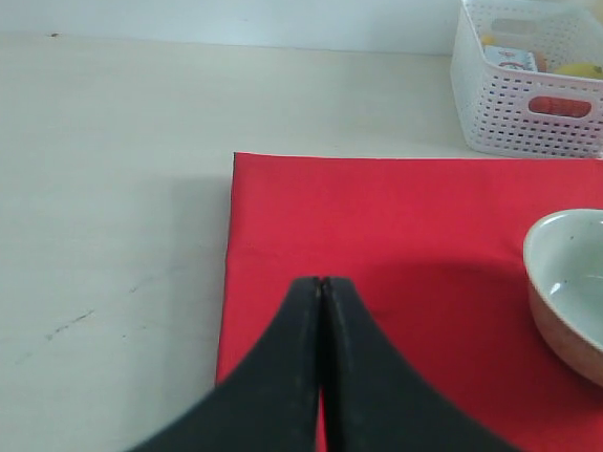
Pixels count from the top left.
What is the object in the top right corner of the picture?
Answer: A plastic basket with small items inside
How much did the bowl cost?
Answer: Can't tell from the photo
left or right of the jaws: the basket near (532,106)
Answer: The basket near (532,106)? right.
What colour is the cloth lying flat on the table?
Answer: Red
